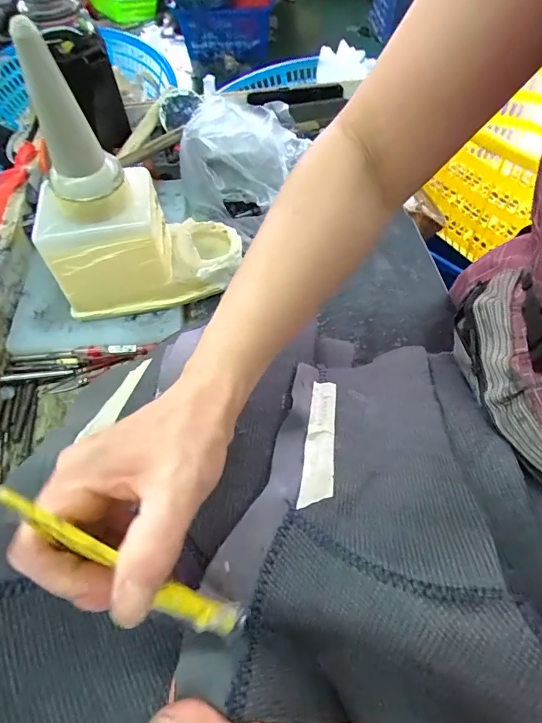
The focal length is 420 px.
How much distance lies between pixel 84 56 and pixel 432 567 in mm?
698

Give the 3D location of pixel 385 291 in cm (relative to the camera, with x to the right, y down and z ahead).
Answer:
(14.1, -8.7, 51.9)

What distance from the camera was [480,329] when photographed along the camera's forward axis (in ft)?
1.14

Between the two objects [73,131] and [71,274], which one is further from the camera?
[71,274]

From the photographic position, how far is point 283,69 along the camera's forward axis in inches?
40.54

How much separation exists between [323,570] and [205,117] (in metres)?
0.51

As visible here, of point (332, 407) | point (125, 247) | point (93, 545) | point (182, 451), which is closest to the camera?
point (93, 545)

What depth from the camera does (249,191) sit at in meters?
0.61

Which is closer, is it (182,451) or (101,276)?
(182,451)

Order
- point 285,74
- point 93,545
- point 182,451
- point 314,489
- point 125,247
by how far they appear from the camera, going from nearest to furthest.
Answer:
point 93,545
point 182,451
point 314,489
point 125,247
point 285,74

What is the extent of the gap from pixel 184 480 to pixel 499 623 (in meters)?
0.14

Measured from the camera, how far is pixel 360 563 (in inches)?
8.49

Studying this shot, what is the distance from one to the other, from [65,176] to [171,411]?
306 mm

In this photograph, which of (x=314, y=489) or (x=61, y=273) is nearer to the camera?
(x=314, y=489)

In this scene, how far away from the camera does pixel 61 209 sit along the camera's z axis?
1.316 ft

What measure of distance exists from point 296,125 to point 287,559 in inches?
27.19

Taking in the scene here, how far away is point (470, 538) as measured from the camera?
0.21m

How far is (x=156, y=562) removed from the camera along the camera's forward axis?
6.05 inches

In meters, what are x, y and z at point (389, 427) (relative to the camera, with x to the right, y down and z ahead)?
(0.091, 0.051, 0.326)

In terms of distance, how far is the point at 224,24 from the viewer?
2.28 meters

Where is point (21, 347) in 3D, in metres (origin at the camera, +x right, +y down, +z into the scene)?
(-0.291, -0.016, 0.487)

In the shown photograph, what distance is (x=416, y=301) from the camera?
20.22 inches

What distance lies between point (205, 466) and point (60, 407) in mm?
348
